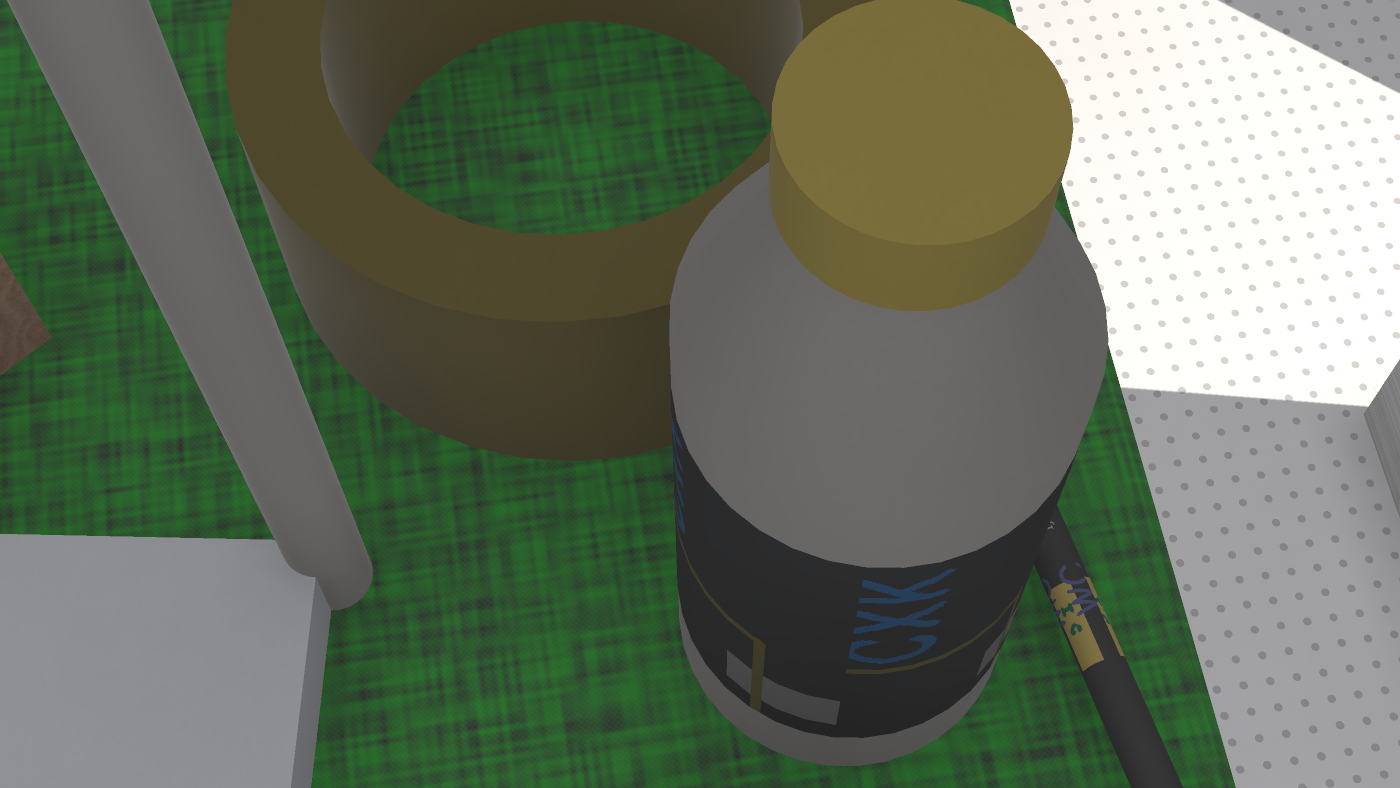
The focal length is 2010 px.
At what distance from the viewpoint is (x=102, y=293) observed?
350mm

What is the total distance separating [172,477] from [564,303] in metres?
0.084

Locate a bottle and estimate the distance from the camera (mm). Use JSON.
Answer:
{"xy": [879, 382], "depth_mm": 214}

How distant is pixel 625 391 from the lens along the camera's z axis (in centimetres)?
31.5

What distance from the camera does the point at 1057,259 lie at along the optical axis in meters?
0.220

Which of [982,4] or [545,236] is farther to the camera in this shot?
[982,4]

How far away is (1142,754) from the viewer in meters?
0.305

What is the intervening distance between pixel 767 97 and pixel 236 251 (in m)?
0.150

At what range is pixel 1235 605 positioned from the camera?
3.496ft

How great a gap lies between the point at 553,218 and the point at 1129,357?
0.821 metres

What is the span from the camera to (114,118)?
0.201 m

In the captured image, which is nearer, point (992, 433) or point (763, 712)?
point (992, 433)

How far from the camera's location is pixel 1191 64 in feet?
4.014

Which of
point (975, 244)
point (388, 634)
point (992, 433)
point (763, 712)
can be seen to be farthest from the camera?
point (388, 634)

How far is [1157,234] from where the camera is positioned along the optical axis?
3.836 ft

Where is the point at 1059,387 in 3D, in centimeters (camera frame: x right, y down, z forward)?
(4.0, -0.1, 22.5)

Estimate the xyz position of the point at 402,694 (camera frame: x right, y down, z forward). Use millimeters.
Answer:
(-47, 47, 317)

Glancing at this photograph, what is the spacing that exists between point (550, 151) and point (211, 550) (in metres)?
0.098
